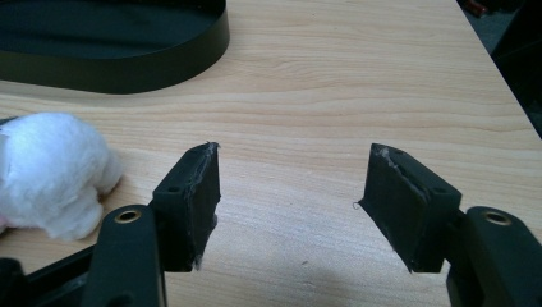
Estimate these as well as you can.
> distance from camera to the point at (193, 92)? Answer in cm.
around 20.8 cm
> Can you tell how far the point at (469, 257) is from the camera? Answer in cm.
around 6.2 cm
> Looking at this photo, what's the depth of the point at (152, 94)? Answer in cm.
around 20.8 cm
